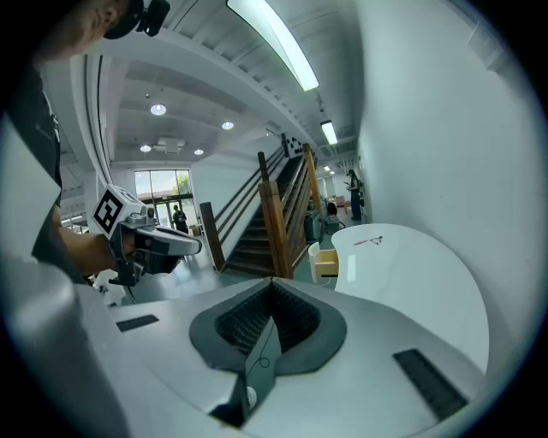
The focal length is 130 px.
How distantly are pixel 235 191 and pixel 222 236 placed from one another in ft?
3.465

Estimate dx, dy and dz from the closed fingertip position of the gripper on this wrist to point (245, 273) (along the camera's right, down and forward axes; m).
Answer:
(-0.481, 0.905, 1.962)

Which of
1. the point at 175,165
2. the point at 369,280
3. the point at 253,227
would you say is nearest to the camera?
the point at 369,280

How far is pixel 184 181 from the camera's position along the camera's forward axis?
22.194ft

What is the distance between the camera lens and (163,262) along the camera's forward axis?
181 mm

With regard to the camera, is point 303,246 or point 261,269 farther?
point 303,246

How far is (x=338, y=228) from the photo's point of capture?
2.992m

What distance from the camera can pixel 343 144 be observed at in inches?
133.80

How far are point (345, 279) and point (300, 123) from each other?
113.95 inches

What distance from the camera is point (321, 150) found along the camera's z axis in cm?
389.7

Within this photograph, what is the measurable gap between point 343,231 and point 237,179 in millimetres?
2602

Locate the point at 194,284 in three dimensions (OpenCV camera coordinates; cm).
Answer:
(-137.5, 117.4, 189.5)

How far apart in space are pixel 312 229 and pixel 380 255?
2.052 metres

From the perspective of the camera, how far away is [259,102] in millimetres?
1325

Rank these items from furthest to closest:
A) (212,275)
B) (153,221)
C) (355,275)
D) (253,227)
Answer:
(253,227) > (212,275) > (355,275) > (153,221)

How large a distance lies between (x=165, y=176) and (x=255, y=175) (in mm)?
6275

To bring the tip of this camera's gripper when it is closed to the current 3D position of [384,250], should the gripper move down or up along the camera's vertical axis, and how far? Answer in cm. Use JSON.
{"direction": "down", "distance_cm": 11.1}

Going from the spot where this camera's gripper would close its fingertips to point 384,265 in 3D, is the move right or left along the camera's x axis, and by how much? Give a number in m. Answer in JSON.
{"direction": "right", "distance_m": 0.455}

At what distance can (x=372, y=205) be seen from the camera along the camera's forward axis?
240.1cm

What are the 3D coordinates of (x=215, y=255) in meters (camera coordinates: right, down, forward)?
(-1.072, 0.703, 2.198)

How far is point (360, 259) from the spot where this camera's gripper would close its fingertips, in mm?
592

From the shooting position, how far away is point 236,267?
2.149 metres

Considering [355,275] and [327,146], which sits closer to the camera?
[355,275]

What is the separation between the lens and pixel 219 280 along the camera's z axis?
196.3 cm

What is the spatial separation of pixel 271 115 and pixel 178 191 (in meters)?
7.380

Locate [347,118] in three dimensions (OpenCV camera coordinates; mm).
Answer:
(1614, -2178, 2229)

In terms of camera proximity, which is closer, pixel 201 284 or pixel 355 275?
pixel 355 275
